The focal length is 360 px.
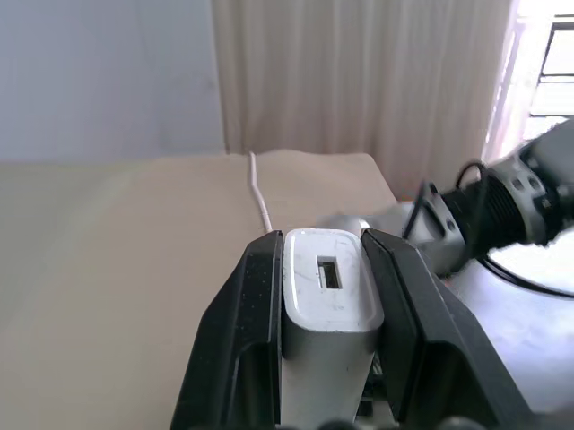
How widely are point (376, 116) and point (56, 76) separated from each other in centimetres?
115.3

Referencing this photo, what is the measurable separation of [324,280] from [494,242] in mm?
221

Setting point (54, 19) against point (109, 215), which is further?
point (54, 19)

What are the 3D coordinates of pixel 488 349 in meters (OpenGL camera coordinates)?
(0.034, -0.022, -0.059)

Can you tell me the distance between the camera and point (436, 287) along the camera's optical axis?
0.069 m

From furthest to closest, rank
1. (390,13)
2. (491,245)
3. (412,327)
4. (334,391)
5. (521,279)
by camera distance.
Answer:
(390,13) > (521,279) > (491,245) > (334,391) > (412,327)

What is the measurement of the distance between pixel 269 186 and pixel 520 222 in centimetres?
35.4

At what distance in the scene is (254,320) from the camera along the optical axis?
62 millimetres

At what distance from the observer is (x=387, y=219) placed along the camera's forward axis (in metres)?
0.268

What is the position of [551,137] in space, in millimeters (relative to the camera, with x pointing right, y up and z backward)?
(186, 55, -248)

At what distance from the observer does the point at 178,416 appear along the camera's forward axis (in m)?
0.052

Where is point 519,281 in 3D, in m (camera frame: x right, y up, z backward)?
(0.218, -0.062, -0.330)

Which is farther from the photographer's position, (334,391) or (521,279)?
(521,279)

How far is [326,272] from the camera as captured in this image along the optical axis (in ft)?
0.270

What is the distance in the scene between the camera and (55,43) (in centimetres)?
89.2

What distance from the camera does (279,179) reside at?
0.561 m

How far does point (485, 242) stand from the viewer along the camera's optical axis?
25.0cm

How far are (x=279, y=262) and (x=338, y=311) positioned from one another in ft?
0.054

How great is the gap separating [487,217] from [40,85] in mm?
994

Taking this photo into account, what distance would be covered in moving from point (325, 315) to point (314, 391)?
2.4 centimetres

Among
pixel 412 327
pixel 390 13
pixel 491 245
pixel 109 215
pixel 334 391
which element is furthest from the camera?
pixel 390 13

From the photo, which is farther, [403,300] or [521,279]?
[521,279]

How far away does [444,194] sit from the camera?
10.32 inches
